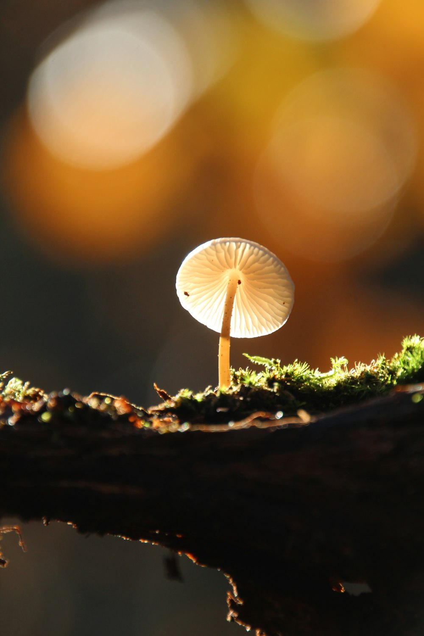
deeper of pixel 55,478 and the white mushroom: The white mushroom.
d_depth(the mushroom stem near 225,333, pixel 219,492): 31 mm.
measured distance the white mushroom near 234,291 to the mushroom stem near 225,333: 7 mm.
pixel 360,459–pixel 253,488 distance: 10 mm.
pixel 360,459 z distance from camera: 58 mm.
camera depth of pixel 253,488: 59 mm.
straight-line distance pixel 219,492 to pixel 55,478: 16 mm.
